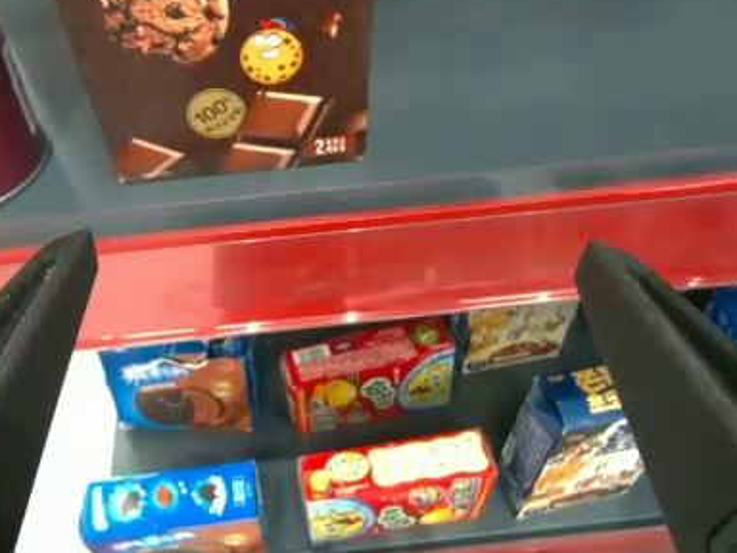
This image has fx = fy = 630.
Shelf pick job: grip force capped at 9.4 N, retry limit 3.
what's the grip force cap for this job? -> Grip force is capped at 9.4 N.
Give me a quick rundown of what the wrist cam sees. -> Two dark gripper fingers frame a store-style shelf with a glossy red front edge. A brown box with cookie and chocolate pictures stands on the upper level, with part of a dark maroon object at the far left. Below are small blue and red snack boxes, plus some blue and brown ones toward the right.
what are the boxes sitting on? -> Dark grey shelves with red edging
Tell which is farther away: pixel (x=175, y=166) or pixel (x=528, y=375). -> pixel (x=528, y=375)
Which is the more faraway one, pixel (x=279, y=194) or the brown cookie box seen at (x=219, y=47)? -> pixel (x=279, y=194)
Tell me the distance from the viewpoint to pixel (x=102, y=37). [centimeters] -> around 16.9cm
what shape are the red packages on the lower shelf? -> They're rectangular boxes, wider than they are tall.
